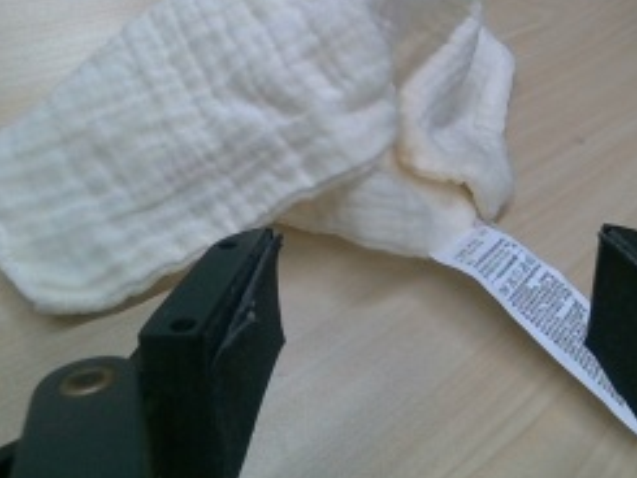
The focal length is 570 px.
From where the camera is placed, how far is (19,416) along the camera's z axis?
15.7cm

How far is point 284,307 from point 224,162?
0.05 m

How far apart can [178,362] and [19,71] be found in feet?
0.68

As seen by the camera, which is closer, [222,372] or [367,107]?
[222,372]

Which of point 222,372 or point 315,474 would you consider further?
point 315,474

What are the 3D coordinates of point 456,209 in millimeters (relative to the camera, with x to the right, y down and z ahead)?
(55, -12, 219)

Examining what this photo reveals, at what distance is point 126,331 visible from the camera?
174mm

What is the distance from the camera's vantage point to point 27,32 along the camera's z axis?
25.1cm

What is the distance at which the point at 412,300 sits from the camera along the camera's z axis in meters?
0.19

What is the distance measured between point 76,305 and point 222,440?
0.387 feet

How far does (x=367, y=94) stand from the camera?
18.3cm

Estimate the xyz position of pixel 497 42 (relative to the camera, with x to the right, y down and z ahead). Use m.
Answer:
(0.095, -0.104, 0.289)

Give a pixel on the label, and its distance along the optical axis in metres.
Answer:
(539, 310), 0.188 metres

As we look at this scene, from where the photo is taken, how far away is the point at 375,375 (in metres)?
0.18

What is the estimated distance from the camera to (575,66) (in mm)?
304

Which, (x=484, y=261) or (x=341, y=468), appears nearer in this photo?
(x=341, y=468)

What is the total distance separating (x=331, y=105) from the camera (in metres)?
0.18

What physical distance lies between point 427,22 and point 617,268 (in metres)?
0.16
